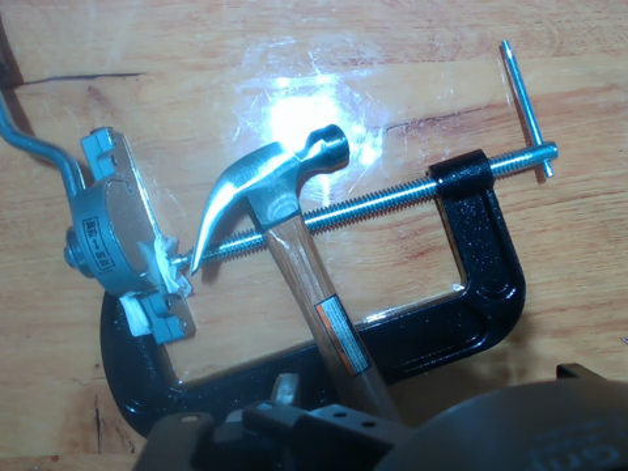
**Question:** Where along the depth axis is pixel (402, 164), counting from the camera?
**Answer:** I'd estimate 43 centimetres.

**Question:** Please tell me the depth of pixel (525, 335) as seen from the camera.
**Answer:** It's roughly 43 centimetres from the lens.

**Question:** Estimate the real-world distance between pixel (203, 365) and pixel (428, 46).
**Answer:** About 28 centimetres apart.

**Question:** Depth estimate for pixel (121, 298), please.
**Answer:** About 38 centimetres.

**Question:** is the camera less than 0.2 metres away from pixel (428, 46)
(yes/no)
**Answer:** No

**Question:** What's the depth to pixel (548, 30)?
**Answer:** The camera is 42 centimetres from pixel (548, 30).

